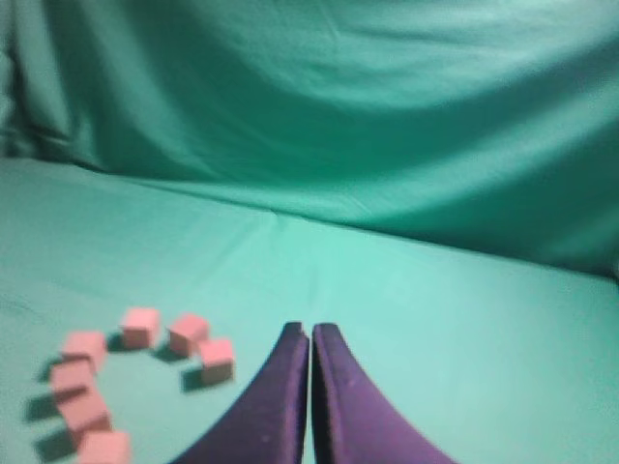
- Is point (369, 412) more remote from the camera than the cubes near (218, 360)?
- no
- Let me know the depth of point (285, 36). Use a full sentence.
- From the look of it, point (285, 36) is 71.3 cm from the camera.
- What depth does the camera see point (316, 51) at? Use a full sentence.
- The camera is separated from point (316, 51) by 70.5 cm.
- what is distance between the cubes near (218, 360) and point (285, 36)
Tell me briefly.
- Straight-line distance, the cubes near (218, 360) to point (285, 36): 48.5 cm.
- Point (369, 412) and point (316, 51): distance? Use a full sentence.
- distance from point (369, 412) to point (316, 51) is roughly 68.4 cm
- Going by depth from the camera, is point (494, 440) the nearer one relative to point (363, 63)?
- yes
